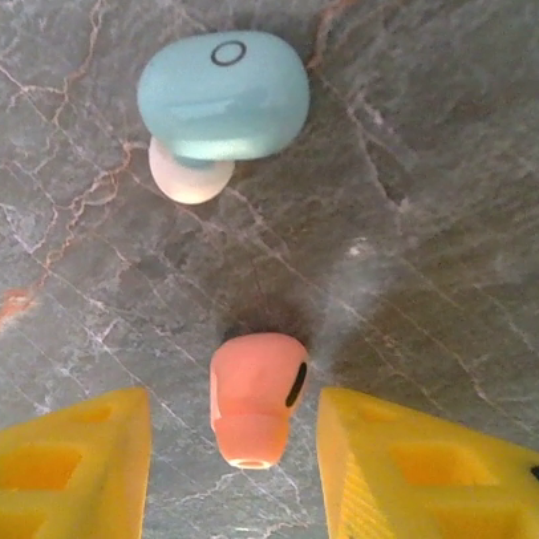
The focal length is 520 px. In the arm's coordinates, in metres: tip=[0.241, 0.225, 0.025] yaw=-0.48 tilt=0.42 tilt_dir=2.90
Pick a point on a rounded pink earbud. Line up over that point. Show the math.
Rounded pink earbud: at (258, 372)
Spot straight below the gripper: (234, 411)
Offset right in the picture ≈ 0.004 m
Offset up in the picture ≈ 0.012 m
Picture right, in the arm's axes = (cos(yaw), sin(yaw)) = (cos(-0.48), sin(-0.48)) = (0.887, -0.462)
Picture up, in the arm's axes = (-sin(yaw), cos(yaw)) = (0.462, 0.887)
Move = offset right * picture right + offset up * picture up = 0.004 * (0.887, -0.462) + 0.012 * (0.462, 0.887) = (0.009, 0.009) m
Target = tip + move = (0.241, 0.225) + (0.009, 0.009) = (0.250, 0.234) m
Distance to move = sqrt(0.009^2 + 0.009^2) = 0.013 m
Already lined up (within 0.02 m)? 0.013 < 0.02, so yes
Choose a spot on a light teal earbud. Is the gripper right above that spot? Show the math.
Light teal earbud: at (222, 94)
Spot straight below the gripper: (234, 411)
Offset right in the picture ≈ 0.000 m
Offset up in the picture ≈ 0.060 m
Picture right, in the arm's axes = (cos(yaw), sin(yaw)) = (cos(-0.48), sin(-0.48)) = (0.887, -0.462)
Picture up, in the arm's axes = (-sin(yaw), cos(yaw)) = (0.462, 0.887)
Move = offset right * picture right + offset up * picture up = 0.000 * (0.887, -0.462) + 0.060 * (0.462, 0.887) = (0.028, 0.053) m
Target = tip + move = (0.241, 0.225) + (0.028, 0.053) = (0.269, 0.278) m
Distance to move = sqrt(0.028^2 + 0.053^2) = 0.060 m
Lined up (within 0.02 m)? 0.060 >= 0.02, so no
